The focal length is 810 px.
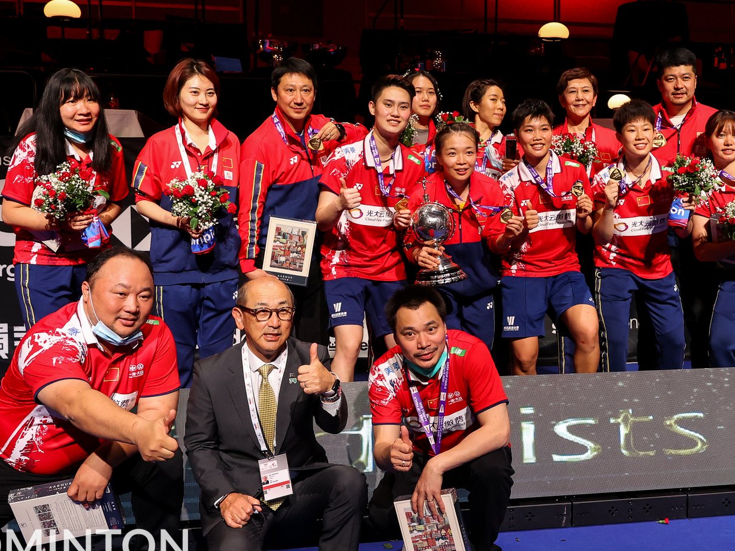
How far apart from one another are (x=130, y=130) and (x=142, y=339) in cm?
443

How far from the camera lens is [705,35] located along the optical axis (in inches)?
554

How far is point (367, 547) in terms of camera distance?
11.6ft

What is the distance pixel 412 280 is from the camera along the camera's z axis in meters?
4.65

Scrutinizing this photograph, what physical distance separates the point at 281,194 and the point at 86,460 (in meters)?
1.99

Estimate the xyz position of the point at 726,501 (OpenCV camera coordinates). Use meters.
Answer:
(1.73, 1.09, 3.87)

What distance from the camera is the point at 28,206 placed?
12.8 ft

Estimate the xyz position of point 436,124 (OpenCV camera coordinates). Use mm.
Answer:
(422, -914, 4966)

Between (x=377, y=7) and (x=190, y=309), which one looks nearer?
(x=190, y=309)

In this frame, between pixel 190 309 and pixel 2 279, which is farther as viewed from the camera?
pixel 2 279

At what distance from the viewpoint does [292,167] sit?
4466mm

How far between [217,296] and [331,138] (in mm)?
1087

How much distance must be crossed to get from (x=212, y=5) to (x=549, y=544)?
1074cm

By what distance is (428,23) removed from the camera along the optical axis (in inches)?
525

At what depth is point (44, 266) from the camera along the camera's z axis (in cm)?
392

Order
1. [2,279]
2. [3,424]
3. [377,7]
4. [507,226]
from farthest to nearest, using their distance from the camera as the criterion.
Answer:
1. [377,7]
2. [2,279]
3. [507,226]
4. [3,424]

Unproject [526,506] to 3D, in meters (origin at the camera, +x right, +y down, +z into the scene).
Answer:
(0.73, 1.07, 3.72)

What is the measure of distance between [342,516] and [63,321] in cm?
129

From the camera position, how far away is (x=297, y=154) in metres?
4.48

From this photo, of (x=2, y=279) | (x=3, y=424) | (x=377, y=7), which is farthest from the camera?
(x=377, y=7)

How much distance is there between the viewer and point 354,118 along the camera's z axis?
8.00m

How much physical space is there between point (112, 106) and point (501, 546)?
588 cm

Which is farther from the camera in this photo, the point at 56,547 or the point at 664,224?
the point at 664,224
